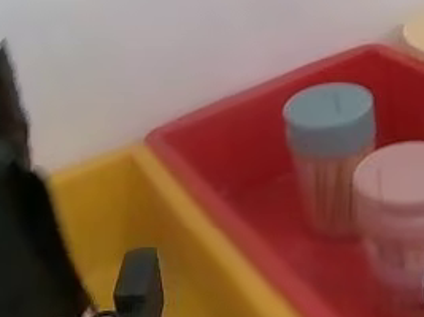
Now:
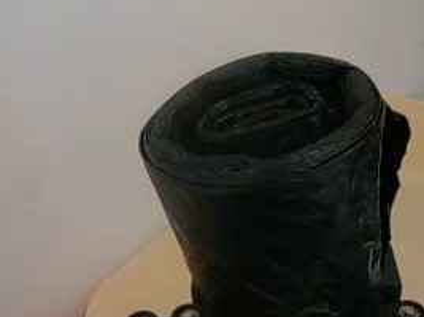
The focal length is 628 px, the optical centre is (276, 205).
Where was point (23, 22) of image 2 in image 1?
out of view
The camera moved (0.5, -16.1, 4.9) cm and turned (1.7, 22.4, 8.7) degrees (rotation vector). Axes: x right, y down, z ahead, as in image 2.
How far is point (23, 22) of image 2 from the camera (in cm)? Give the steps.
In image 1: out of view, so can't triangulate
Depth by eye: about 32.4 cm
